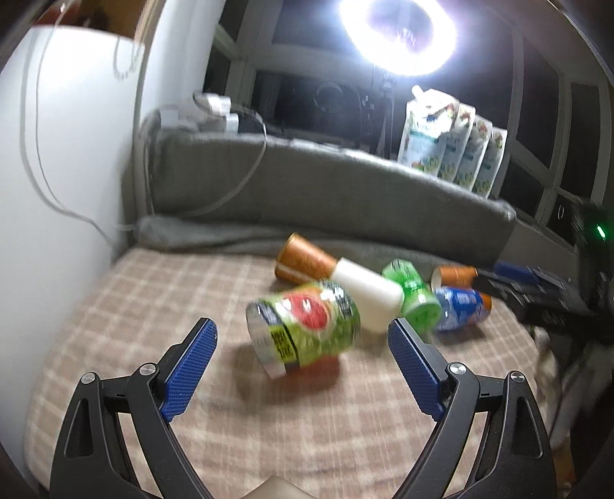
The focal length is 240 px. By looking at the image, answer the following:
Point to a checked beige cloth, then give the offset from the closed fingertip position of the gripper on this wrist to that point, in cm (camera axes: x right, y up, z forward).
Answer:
(115, 306), offset (-24.8, -3.3, 10.5)

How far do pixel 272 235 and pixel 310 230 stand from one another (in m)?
0.070

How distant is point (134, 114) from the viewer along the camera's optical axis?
0.302 meters

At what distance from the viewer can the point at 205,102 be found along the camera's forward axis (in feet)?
1.030

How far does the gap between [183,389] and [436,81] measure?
141.8cm

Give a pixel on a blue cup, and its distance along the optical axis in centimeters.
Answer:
(460, 308), 28.4 centimeters

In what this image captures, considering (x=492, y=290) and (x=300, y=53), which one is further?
(x=300, y=53)

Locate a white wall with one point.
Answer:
[57, 192]

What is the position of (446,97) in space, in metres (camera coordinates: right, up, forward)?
(0.336, 0.370, 0.382)

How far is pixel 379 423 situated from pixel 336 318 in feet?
0.397

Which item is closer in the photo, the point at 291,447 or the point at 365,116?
the point at 291,447

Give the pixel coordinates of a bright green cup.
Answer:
(414, 299)

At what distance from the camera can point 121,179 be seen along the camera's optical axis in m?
0.328

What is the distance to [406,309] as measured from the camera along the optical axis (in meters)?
0.283

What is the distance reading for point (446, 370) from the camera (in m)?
0.067

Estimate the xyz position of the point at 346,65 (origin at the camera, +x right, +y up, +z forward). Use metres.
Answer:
(0.202, 0.884, 0.821)

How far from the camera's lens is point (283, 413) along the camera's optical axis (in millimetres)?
182

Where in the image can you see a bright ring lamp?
(399, 35)

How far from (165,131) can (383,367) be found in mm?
513

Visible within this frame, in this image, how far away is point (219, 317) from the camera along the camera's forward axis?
27.1 centimetres

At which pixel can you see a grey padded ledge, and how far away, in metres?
[326,192], 0.395 metres

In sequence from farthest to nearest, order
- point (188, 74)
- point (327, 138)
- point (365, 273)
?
1. point (327, 138)
2. point (188, 74)
3. point (365, 273)

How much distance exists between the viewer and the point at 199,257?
36.5 cm
